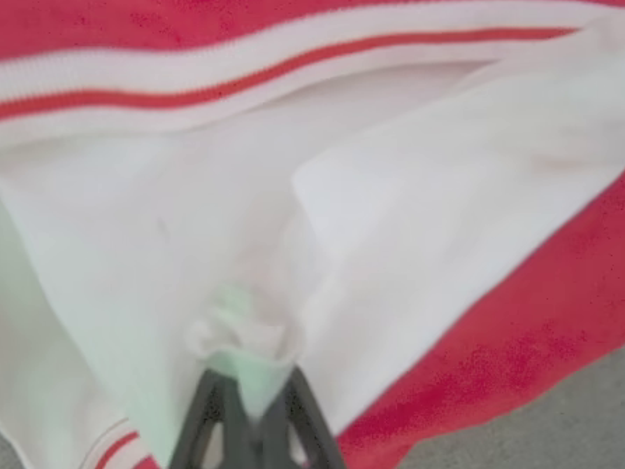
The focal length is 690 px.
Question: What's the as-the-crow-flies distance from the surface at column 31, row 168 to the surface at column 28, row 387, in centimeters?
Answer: 4.8 centimeters

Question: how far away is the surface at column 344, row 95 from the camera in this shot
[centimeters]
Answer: 15.6 centimeters

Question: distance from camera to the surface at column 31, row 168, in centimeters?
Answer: 13.2 centimeters

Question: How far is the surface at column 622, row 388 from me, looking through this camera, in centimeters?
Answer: 20.8 centimeters

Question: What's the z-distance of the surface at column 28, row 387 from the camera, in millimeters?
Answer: 145 millimeters

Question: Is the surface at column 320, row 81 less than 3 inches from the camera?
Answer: Nope

